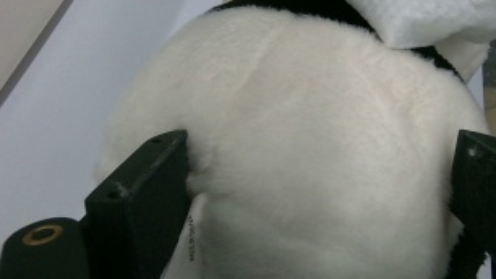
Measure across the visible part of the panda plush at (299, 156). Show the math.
Actual size ≈ 8.9 cm
Opposite edges: (198, 237), (435, 49)
Size in pixels = √((435 - 198)² + (237 - 49)²) = 303 px
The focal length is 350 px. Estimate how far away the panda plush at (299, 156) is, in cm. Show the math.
Depth = focal length × actual size / size in pixels = 350 × 8.9 / 303 = 10.3 cm
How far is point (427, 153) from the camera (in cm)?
9.5
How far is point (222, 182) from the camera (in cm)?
9.4
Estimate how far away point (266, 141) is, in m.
0.09
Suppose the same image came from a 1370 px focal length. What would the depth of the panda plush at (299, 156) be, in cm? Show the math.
Depth = focal length × actual size / size in pixels = 1370 × 8.9 / 303 = 40.2 cm
